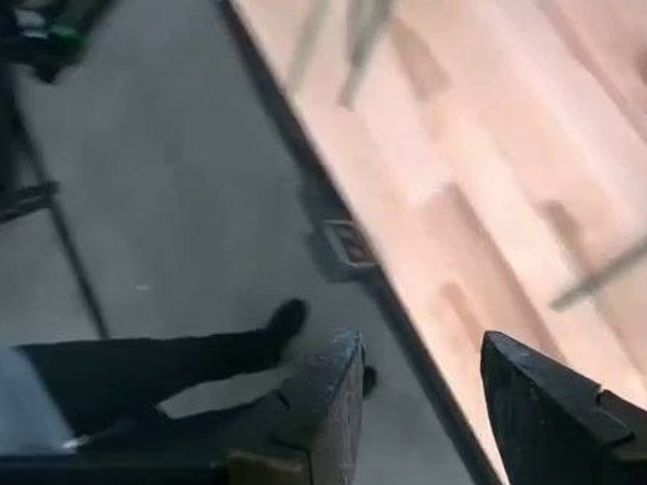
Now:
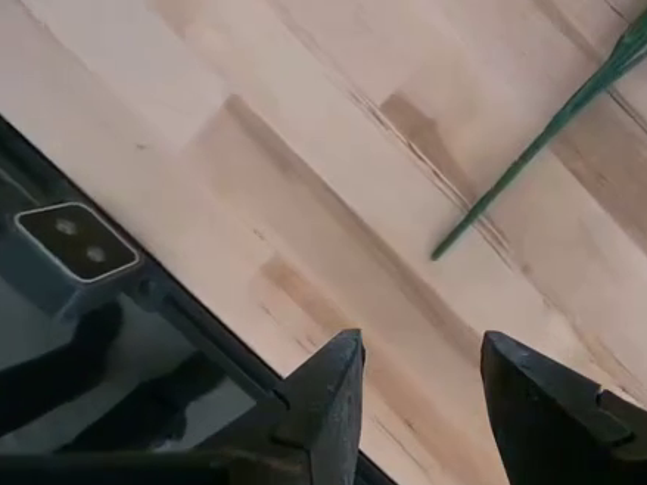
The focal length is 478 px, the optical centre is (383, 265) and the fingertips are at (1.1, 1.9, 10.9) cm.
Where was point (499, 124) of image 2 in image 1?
[620, 233]
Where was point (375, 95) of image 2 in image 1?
[539, 198]
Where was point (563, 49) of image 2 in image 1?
out of view
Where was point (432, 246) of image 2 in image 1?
[553, 300]
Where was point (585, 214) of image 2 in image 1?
out of view
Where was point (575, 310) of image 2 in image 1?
out of view
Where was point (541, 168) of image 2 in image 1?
[645, 268]
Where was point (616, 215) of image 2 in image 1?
out of view
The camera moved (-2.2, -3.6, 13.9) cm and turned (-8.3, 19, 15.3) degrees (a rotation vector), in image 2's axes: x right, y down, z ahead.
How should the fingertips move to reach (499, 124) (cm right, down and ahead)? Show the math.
Match in image 1: (620, 233)
Lens distortion: small
Corrected for the turn = (620, 233) rotated by (8.3, -19, -15.3) degrees = (426, 131)
Shift in x = 426 − 499 = -73 px
Pixels from centre = 426 − 383 = 43 px
Depth = (focal length × move right − pixels from centre × move ahead) ÷ shift = (478 × (-2.2) − 43 × 13.9) ÷ (-73) = (-1051.6 − 597.7) ÷ (-73) = -1649.3 ÷ (-73) = 22.6 cm
Right of the camera = (x − centre x) × depth ÷ focal length = (499 − 383) × 22.6 ÷ 478 = 5.5 cm
Down from the camera = (y − centre y) × depth ÷ focal length = (124 − 265) × 22.6 ÷ 478 = -6.7 cm
Offset = (right, down, depth) − fingertips = (5.5, -6.7, 22.6) − (1.1, 1.9, 10.9) = (4.4, -8.6, 11.7) cm
Would the fingertips close on that exact spot? no
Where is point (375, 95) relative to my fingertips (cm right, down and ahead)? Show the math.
Match in image 1: (539, 198)
Lens distortion: small, but the parallax is too slight for a reliable depth
Depth by eye ≈ 22.9 cm
Right of the camera = (x − centre x) × depth ÷ focal length = (375 − 383) × 22.9 ÷ 478 = -0.4 cm
Down from the camera = (y − centre y) × depth ÷ focal length = (95 − 265) × 22.9 ÷ 478 = -8.1 cm
Offset = (right, down, depth) − fingertips = (-0.4, -8.1, 22.9) − (1.1, 1.9, 10.9) = (-1.5, -10.0, 12.0) cm
Would the fingertips close on that exact spot? no
